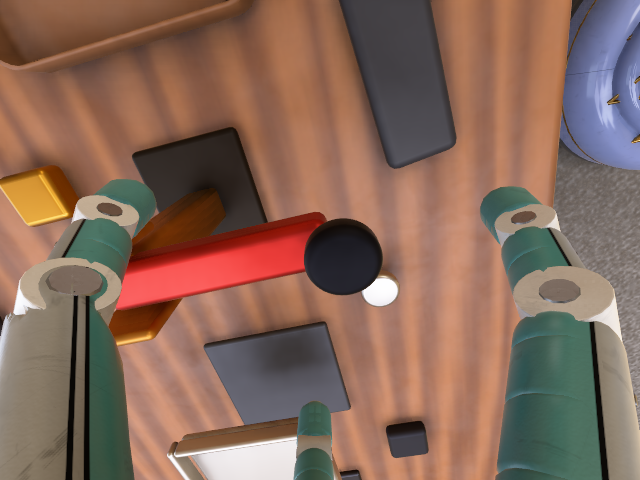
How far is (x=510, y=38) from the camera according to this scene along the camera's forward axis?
8.32 inches

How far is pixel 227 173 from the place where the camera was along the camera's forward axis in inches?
9.54

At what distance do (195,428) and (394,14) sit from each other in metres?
0.493

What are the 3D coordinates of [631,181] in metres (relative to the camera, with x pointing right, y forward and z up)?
(1.067, 1.018, 0.200)

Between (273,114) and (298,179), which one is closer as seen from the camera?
(273,114)

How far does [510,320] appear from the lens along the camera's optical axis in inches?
12.48

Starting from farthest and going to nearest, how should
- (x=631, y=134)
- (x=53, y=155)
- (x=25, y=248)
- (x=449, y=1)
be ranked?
(x=631, y=134)
(x=25, y=248)
(x=53, y=155)
(x=449, y=1)

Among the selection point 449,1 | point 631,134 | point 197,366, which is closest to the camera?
point 449,1

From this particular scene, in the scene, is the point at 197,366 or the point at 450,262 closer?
the point at 450,262

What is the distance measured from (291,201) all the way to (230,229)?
2.34 inches

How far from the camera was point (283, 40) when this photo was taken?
212 mm

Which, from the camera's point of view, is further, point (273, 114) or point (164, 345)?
point (164, 345)

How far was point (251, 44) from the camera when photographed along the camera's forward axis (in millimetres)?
213

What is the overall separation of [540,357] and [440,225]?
0.229 m

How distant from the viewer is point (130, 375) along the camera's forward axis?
354mm

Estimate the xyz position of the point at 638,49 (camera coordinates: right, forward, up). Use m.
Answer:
(0.706, 0.659, 0.422)

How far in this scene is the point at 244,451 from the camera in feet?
0.809

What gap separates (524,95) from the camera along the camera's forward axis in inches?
8.92

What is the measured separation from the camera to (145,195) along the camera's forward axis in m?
0.108

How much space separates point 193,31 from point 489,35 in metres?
0.209

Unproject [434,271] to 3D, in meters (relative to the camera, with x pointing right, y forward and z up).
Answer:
(0.112, 0.292, -0.031)

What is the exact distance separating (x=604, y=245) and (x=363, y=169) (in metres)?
1.355

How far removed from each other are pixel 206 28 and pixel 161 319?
0.652 ft
